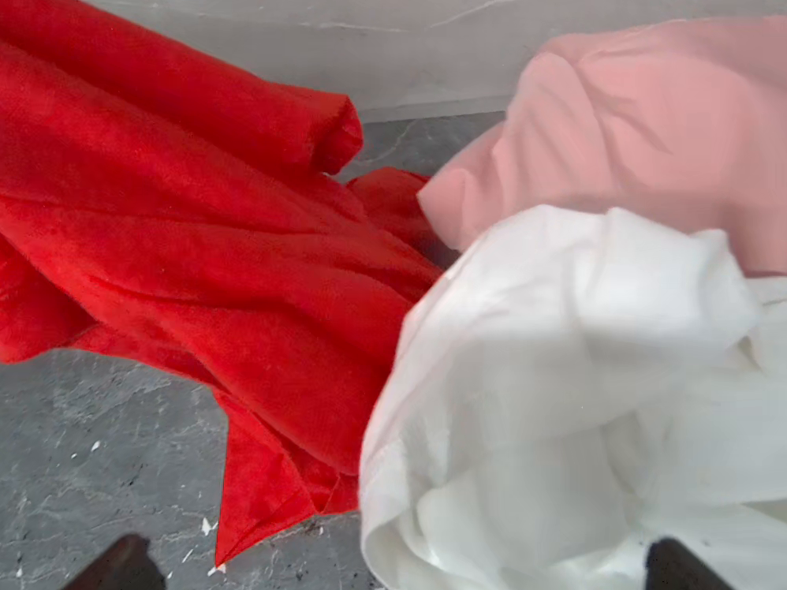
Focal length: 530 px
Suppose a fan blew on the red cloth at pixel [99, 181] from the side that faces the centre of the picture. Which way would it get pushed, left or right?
left
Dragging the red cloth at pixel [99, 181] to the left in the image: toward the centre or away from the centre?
away from the centre
